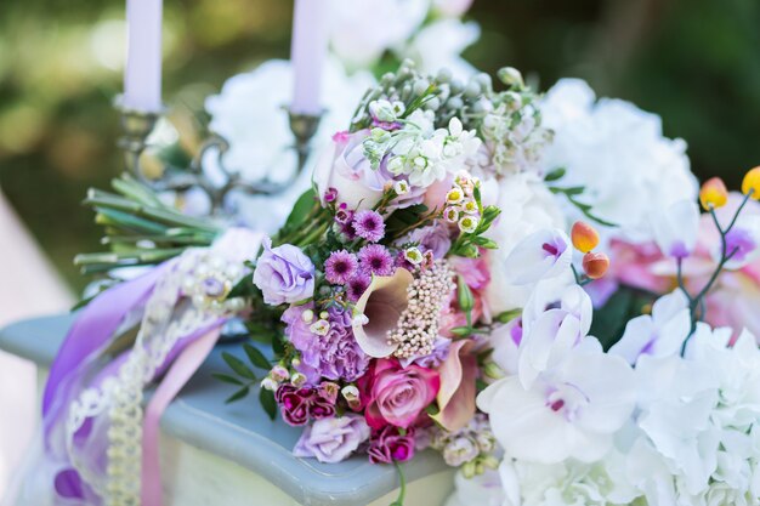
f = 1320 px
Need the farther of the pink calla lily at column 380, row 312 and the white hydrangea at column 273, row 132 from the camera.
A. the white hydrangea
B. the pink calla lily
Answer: A
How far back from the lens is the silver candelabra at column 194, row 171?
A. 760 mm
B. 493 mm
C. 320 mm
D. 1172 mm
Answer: D
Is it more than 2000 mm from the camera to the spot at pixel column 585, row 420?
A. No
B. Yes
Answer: A
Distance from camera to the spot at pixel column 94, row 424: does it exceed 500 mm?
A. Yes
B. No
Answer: A
